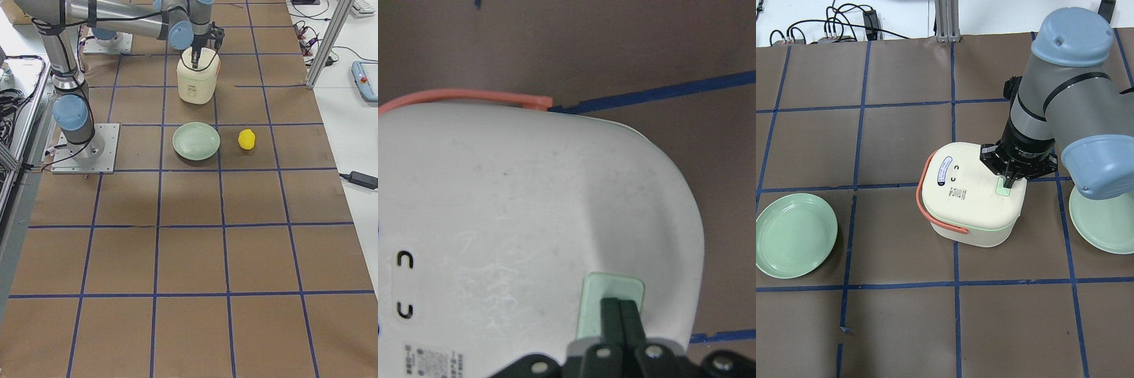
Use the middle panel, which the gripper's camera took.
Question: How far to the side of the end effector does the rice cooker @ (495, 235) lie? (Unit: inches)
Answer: From here, 2.1in to the left.

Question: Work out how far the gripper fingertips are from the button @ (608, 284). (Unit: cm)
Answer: The gap is 1.9cm.

